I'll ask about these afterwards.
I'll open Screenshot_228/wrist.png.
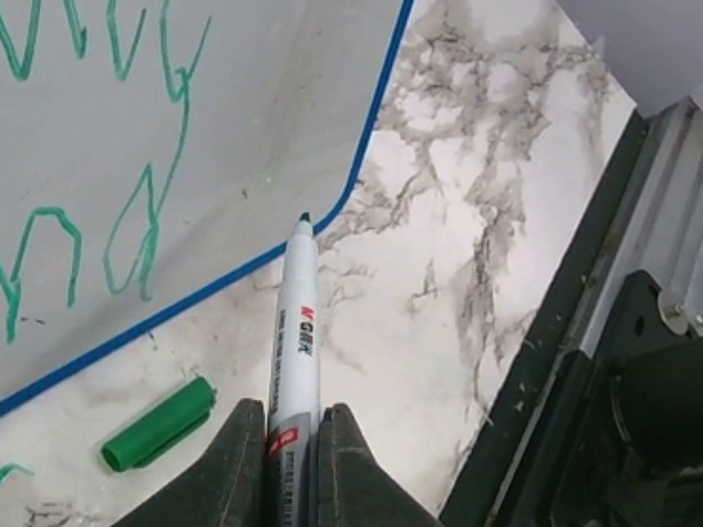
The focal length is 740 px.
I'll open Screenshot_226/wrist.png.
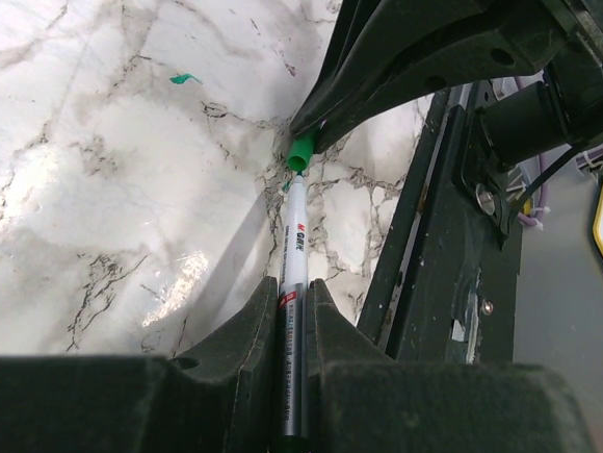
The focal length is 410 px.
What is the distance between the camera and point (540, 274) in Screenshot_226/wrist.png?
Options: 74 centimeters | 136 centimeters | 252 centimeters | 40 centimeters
40 centimeters
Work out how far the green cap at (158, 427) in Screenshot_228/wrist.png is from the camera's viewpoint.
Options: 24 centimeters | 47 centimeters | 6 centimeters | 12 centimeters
24 centimeters
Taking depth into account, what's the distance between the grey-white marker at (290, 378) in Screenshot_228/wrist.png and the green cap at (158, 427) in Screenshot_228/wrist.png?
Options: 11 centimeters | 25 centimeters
11 centimeters
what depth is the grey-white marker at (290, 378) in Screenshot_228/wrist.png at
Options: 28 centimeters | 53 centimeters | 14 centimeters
14 centimeters
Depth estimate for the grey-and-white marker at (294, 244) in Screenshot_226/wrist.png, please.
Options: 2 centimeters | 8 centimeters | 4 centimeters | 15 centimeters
15 centimeters
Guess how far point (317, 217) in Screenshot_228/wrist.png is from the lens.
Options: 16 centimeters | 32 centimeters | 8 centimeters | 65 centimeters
32 centimeters
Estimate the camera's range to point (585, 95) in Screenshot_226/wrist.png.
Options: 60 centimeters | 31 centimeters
31 centimeters
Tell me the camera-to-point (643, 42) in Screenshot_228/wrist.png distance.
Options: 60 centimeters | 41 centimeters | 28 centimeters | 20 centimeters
60 centimeters
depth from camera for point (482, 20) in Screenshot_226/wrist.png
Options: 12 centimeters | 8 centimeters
12 centimeters
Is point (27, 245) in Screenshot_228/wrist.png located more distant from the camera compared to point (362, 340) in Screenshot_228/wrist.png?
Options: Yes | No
No
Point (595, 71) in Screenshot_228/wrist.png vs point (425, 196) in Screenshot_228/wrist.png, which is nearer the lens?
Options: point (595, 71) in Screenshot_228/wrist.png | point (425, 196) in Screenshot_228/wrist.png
point (425, 196) in Screenshot_228/wrist.png
